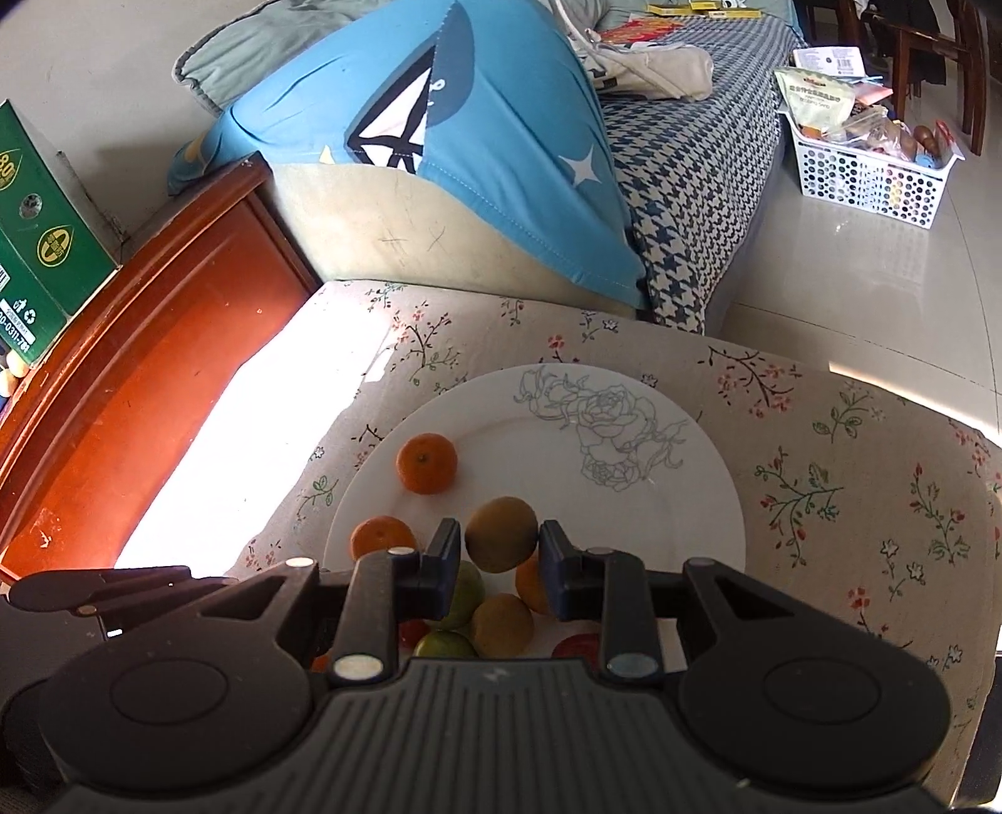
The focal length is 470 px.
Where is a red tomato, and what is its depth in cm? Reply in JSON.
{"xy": [582, 645], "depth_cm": 15.9}
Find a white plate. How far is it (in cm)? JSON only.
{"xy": [593, 448], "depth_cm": 22.7}
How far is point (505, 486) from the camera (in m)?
0.233
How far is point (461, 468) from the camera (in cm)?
24.7
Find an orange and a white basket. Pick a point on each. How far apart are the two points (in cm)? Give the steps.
Orange: pixel (426, 462), depth ≈ 22.9 cm
White basket: pixel (861, 179), depth ≈ 65.3 cm
Difference across the image ≈ 96.8 cm
Depth difference = 65.3 - 22.9 = 42.4 cm
Distance = √(difference across the image² + depth difference²) = √(96.8² + 42.4²) = 105.7 cm
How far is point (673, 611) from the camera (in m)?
0.085
